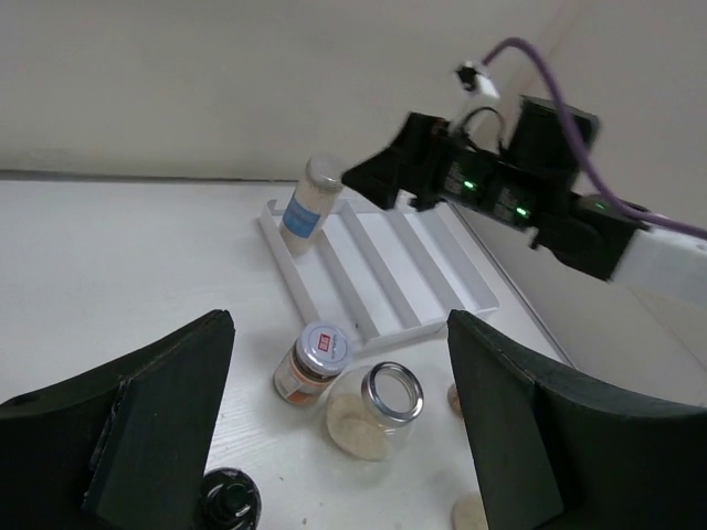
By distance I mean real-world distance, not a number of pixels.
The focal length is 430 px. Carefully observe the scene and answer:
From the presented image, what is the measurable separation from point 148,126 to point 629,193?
0.787 m

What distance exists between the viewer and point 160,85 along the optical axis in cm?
54.2

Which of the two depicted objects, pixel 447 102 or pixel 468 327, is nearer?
pixel 468 327

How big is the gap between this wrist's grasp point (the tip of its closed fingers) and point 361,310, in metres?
0.471

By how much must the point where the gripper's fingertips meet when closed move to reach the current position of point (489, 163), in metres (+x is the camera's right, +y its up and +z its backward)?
(0.129, 0.116, -0.249)

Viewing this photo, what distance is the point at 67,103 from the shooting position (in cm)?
50.6

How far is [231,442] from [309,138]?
0.494 metres

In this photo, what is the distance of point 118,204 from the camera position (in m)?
0.573

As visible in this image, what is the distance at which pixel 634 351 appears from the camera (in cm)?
76.8

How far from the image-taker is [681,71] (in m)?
0.681

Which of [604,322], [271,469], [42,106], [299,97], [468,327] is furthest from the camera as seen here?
[604,322]

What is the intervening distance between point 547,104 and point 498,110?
60.9 centimetres

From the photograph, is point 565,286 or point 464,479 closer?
point 464,479

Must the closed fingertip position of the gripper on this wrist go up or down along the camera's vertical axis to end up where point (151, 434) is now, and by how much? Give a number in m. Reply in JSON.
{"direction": "down", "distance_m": 0.017}

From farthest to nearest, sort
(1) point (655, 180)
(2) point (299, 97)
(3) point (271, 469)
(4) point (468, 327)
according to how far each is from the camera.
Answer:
(1) point (655, 180) → (2) point (299, 97) → (3) point (271, 469) → (4) point (468, 327)

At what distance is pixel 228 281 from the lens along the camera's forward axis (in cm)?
57.4

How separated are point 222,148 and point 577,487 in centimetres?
68.0

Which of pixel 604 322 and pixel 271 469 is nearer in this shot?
pixel 271 469

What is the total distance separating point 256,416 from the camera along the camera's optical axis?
1.563 feet

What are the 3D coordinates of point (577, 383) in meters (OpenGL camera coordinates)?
(0.043, -0.022, -0.083)

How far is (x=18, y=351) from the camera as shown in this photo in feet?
1.349

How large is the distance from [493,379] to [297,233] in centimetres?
53.5

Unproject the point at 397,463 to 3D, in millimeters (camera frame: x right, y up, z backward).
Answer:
(49, -230, -515)

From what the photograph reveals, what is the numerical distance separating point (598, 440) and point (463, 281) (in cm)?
74.7

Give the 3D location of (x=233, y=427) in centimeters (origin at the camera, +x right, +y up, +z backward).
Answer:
(-13.1, -16.6, -45.7)

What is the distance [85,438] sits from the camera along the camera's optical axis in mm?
65

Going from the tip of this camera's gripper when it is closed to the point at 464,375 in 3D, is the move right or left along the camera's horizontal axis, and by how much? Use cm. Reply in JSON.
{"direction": "right", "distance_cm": 3.8}
